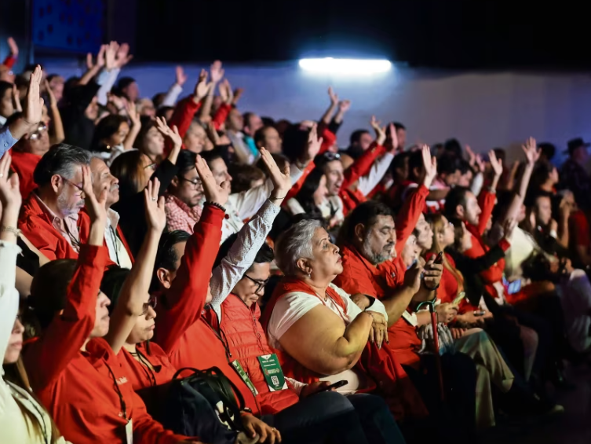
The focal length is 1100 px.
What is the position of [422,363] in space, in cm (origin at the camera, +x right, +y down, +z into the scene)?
(56, 62, 488)

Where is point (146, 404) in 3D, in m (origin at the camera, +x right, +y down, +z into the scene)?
(-0.45, 0.55, 3.34)

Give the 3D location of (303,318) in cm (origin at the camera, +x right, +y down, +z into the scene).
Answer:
(3, 36, 415)

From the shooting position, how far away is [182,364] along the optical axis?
361 centimetres

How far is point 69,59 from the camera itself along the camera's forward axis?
1176 centimetres

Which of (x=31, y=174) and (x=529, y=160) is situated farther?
(x=529, y=160)

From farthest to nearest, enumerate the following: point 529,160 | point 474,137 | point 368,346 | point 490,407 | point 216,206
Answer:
point 474,137, point 529,160, point 490,407, point 368,346, point 216,206

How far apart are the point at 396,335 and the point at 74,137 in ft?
8.02

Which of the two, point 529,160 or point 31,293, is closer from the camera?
point 31,293

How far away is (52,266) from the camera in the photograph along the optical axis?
311 centimetres

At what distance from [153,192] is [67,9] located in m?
8.41

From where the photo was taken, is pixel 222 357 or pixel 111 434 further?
pixel 222 357

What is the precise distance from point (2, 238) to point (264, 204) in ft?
5.23

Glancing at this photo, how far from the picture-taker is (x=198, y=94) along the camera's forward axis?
651 cm

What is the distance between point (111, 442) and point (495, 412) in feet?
11.3

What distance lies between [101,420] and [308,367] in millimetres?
1299

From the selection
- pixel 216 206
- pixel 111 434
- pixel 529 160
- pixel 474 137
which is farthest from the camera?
pixel 474 137

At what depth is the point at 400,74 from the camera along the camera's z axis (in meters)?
12.3

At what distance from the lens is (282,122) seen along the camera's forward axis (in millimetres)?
9396

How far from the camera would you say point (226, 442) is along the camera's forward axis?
3271 mm

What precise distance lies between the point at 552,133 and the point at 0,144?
9.44 meters

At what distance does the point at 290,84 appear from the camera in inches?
485

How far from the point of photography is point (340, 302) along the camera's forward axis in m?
4.54
